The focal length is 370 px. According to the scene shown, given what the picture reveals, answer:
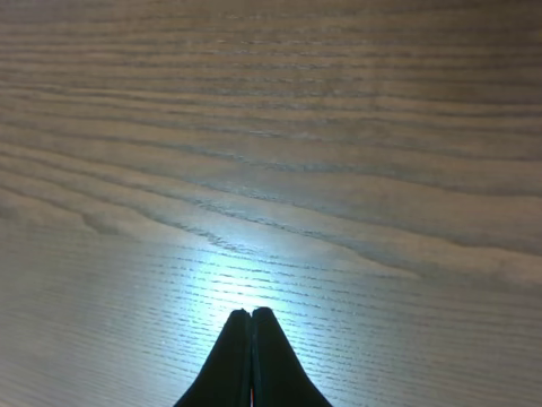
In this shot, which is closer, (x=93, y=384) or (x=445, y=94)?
(x=445, y=94)

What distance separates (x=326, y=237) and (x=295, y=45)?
0.101 metres

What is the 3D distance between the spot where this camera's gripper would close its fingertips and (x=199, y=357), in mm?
161

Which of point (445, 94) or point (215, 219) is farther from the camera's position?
point (215, 219)

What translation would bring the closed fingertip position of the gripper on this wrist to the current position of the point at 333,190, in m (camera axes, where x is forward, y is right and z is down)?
(0.100, 0.039, -0.041)

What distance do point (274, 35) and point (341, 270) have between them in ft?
0.420

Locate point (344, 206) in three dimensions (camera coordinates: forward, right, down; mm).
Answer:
(195, 38, 1)

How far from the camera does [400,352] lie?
0.203m

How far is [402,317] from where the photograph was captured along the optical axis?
0.199 meters

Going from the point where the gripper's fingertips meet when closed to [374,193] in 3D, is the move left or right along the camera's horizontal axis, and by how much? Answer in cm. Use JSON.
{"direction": "right", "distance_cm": 5.9}

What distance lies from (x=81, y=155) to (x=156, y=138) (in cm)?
5.7

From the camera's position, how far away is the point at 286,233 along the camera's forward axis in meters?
0.205

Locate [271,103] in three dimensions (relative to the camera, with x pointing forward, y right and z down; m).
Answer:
(0.193, 0.000, -0.053)

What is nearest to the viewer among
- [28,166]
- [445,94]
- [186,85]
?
[445,94]

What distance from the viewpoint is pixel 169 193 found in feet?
0.716

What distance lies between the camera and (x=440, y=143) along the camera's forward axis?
17.8 cm

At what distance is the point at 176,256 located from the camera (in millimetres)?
225

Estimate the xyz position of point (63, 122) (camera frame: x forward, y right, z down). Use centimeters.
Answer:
(22.7, -13.4, -5.2)

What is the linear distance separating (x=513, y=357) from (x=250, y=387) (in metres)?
0.177

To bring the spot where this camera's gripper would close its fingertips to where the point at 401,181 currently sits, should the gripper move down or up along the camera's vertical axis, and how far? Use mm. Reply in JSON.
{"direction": "up", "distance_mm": 45}

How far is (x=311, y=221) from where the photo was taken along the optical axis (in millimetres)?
201

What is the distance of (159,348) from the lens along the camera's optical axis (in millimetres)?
243

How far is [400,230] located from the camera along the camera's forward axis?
0.191 metres

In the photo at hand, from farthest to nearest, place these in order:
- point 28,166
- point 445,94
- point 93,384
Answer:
point 93,384 → point 28,166 → point 445,94

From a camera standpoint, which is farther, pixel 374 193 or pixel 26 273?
pixel 26 273

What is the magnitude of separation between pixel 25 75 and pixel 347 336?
25.8 cm

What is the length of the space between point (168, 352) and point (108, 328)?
4.8 centimetres
